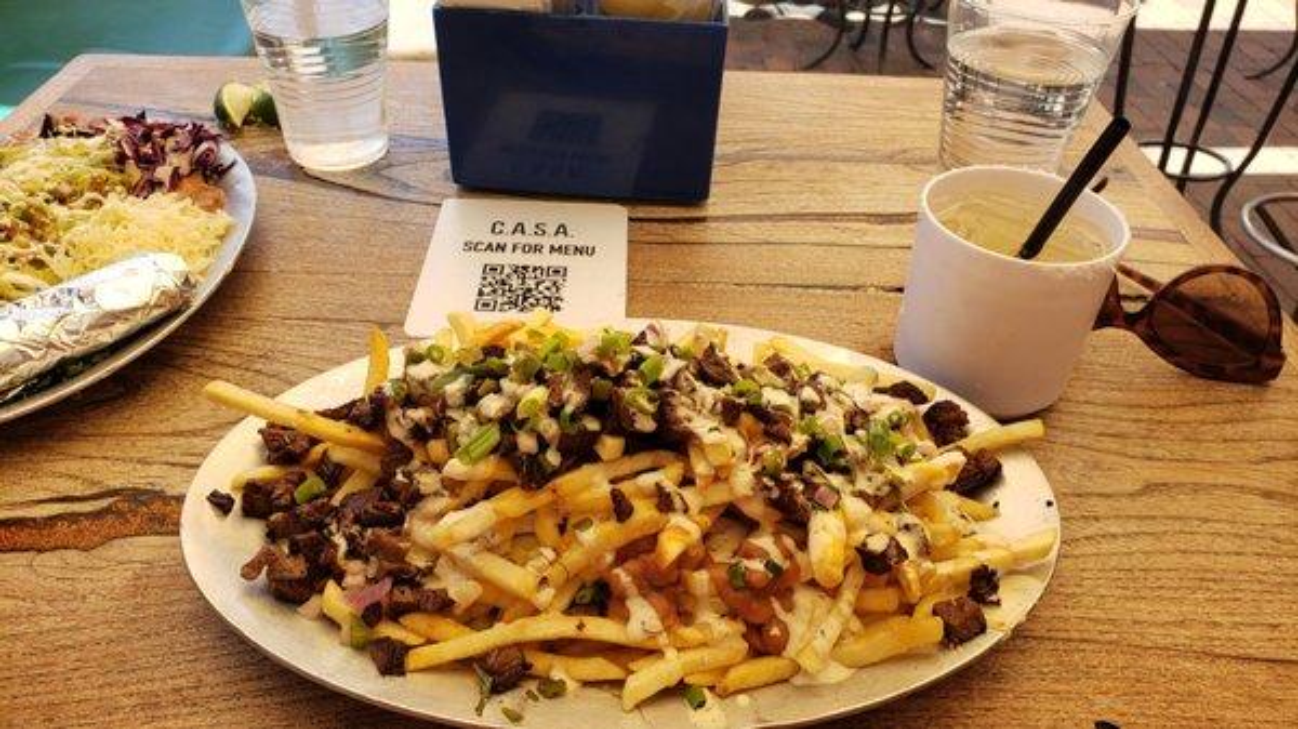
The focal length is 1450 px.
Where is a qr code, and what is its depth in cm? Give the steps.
Position in the image: (520, 288)
Endpoints: (479, 290), (565, 282)
Size in pixels = sqrt((565 - 479)^2 + (290 - 282)^2) = 86 px
Actual size: about 3.9 cm
Distance from the camera = focal length * actual size / size in pixels = 1450 * 3.9 / 86 = 65.8 cm
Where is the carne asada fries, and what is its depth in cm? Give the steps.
Position in the image: (628, 509)
Endpoints: (232, 483), (1056, 535)
Size in pixels = sqrt((1056 - 232)^2 + (535 - 483)^2) = 826 px
Actual size: about 26.8 cm
Distance from the camera = focal length * actual size / size in pixels = 1450 * 26.8 / 826 = 47.0 cm
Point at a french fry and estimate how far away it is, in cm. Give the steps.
Position in the image: (522, 634)
Endpoints: (407, 654), (652, 641)
Size in pixels = sqrt((652 - 407)^2 + (654 - 641)^2) = 245 px
Actual size: about 7.6 cm
Distance from the camera = focal length * actual size / size in pixels = 1450 * 7.6 / 245 = 45.0 cm
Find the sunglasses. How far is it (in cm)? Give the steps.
Position in the image: (1206, 323)
Endpoints: (1106, 297), (1279, 340)
Size in pixels = sqrt((1279 - 1106)^2 + (340 - 297)^2) = 178 px
Actual size: about 7.3 cm
Distance from the camera = focal length * actual size / size in pixels = 1450 * 7.3 / 178 = 59.5 cm
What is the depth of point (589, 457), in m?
0.475
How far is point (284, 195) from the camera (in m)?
0.715
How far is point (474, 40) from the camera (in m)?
0.675
